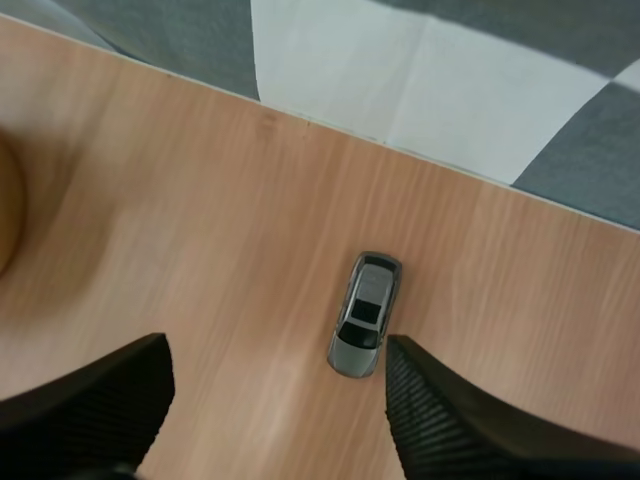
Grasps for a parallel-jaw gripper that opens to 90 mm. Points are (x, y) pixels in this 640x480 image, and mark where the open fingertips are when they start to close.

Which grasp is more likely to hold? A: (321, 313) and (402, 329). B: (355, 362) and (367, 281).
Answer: A

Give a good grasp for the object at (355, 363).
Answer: [[322, 300], [406, 326]]

